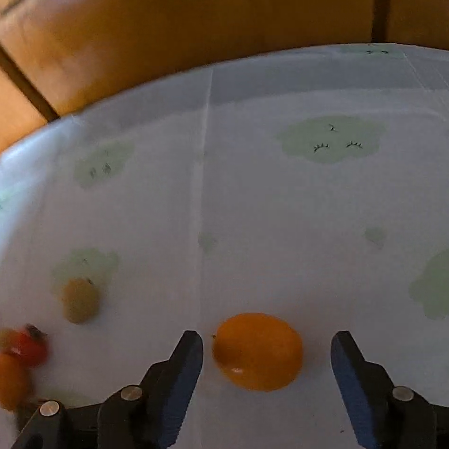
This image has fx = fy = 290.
> If you were moving the pale small fruit @ (79, 297) instead, would you move it left or right, as the camera sees it, to put it dead centre?
right
> Which way does the red tomato @ (29, 348) slide in the picture if it's pulled toward the orange @ (258, 350), right or left?
right
